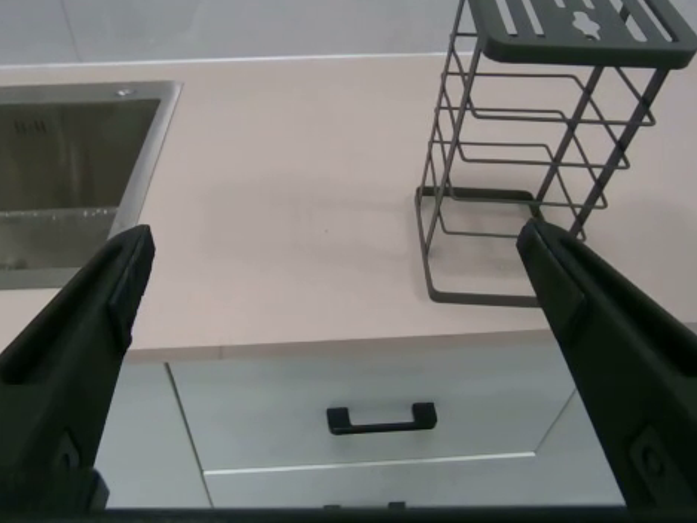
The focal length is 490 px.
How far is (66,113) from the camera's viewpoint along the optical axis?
2.250ft

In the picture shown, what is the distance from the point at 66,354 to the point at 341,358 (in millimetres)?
317

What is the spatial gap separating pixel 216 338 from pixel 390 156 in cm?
32.3

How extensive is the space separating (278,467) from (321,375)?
0.596ft

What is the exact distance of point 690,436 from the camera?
0.076 m

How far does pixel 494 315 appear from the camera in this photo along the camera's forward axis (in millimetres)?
409

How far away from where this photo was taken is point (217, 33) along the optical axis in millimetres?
794

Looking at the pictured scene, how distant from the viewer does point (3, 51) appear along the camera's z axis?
2.494ft

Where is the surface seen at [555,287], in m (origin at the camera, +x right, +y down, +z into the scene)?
(0.047, 0.006, 0.116)

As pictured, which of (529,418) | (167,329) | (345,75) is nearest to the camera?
(167,329)

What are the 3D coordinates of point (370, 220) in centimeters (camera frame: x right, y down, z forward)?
(2.1, -4.1, 49.6)

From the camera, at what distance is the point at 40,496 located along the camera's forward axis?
67mm

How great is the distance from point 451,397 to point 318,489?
8.92 inches

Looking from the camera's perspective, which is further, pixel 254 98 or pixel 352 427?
pixel 254 98

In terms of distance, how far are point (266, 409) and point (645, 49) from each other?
0.387m

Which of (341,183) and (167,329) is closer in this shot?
(167,329)

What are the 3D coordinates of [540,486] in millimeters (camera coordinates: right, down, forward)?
(242, 287, 642)

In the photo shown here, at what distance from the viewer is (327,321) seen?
1.291 ft

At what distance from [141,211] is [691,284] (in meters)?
0.519

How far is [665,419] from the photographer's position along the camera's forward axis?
8.2 centimetres

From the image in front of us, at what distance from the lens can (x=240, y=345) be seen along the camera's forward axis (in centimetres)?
37.2

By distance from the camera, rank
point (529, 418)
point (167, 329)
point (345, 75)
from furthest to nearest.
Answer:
point (345, 75) > point (529, 418) > point (167, 329)
